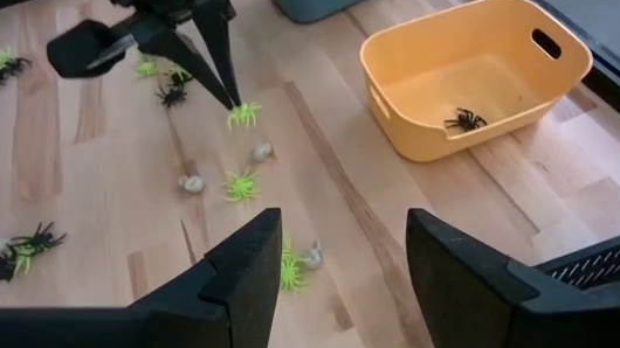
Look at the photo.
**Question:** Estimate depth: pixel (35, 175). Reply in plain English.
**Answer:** From the lens, pixel (35, 175) is about 13.0 inches away.

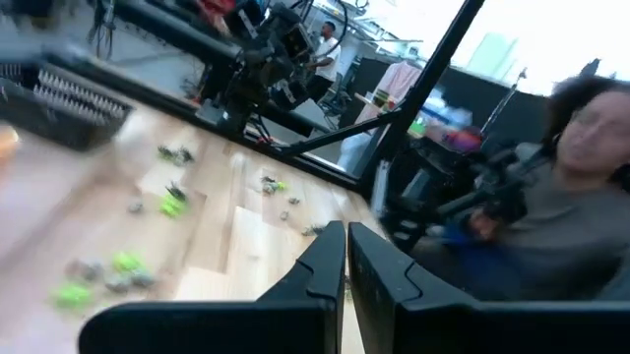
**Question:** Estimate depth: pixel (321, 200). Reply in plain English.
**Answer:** From the lens, pixel (321, 200) is about 26.0 inches away.

